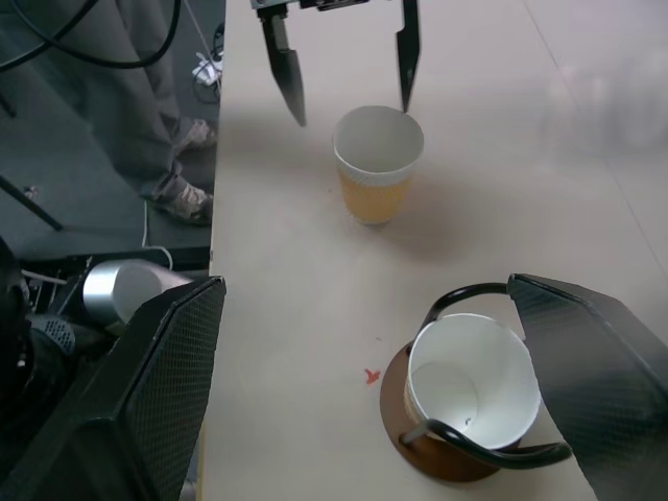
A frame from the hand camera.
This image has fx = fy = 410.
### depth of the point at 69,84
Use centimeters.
80.9

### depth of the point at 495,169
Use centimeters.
40.3

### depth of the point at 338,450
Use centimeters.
29.1

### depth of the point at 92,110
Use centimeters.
88.4

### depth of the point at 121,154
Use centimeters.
103.2

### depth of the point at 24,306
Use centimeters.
28.7

